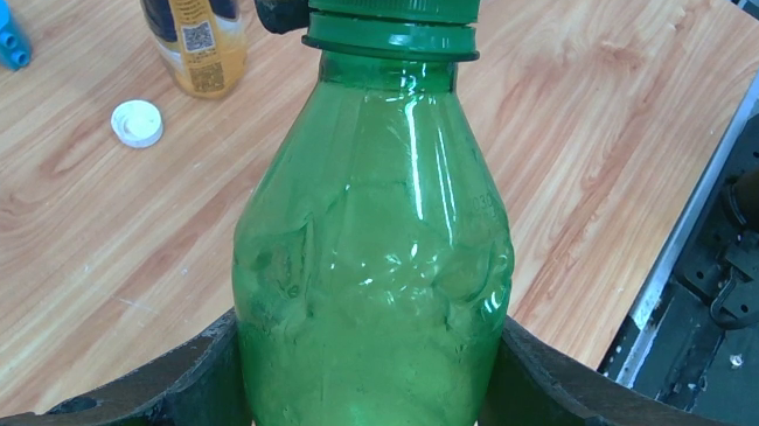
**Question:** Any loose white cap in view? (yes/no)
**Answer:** yes

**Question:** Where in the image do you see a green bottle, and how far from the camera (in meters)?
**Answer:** [373, 293], 0.091 meters

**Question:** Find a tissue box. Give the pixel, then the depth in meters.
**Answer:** not in frame

